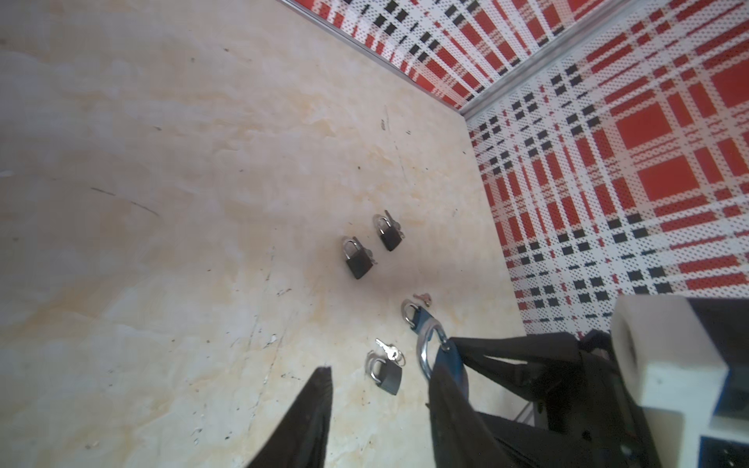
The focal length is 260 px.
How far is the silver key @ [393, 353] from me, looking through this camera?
The silver key @ [393, 353] is at a depth of 36.2 cm.
